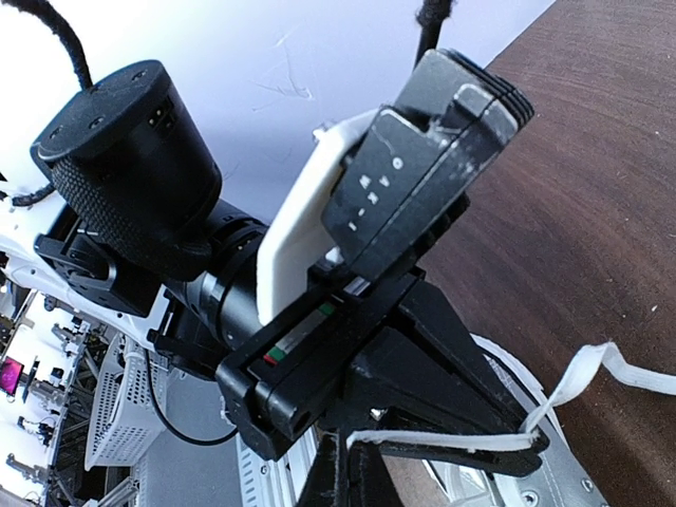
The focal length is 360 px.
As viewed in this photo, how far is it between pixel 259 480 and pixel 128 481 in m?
0.435

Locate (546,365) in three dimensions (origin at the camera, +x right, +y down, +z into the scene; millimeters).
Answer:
(135, 76, 203)

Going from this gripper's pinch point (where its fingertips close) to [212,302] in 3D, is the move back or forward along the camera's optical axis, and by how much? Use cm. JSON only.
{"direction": "forward", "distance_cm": 5.0}

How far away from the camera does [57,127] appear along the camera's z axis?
0.326ft

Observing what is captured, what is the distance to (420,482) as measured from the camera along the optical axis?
0.220 metres

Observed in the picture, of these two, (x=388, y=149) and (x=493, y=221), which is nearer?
(x=388, y=149)

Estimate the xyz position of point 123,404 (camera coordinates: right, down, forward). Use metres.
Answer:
(-0.374, 0.259, 0.492)

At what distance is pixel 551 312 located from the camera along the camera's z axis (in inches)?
8.63

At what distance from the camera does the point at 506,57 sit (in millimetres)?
399

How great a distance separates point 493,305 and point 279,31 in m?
0.404

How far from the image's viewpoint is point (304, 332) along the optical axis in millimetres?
107

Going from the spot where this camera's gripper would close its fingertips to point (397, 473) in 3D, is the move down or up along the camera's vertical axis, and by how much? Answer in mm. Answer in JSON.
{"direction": "down", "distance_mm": 116}

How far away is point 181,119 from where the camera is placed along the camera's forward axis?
113 mm

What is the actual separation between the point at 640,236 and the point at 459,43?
14.82 inches

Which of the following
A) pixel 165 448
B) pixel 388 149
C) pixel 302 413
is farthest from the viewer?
pixel 165 448

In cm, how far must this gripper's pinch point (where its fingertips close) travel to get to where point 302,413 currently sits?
1.6

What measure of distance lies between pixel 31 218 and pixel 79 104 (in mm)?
140

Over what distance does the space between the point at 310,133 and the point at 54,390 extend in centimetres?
332.8

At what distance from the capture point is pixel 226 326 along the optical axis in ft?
0.464

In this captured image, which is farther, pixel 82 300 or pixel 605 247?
pixel 82 300

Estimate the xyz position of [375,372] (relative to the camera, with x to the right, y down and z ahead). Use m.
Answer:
(0.009, 0.035, 0.099)

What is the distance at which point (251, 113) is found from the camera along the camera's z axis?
0.454m

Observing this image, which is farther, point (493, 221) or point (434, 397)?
point (493, 221)

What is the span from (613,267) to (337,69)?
1.317 ft

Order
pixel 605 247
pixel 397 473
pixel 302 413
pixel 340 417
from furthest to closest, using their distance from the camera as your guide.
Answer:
1. pixel 397 473
2. pixel 605 247
3. pixel 340 417
4. pixel 302 413

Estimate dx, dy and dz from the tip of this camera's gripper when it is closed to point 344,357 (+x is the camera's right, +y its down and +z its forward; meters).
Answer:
(-0.001, -0.024, 0.009)

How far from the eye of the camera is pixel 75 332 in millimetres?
2766
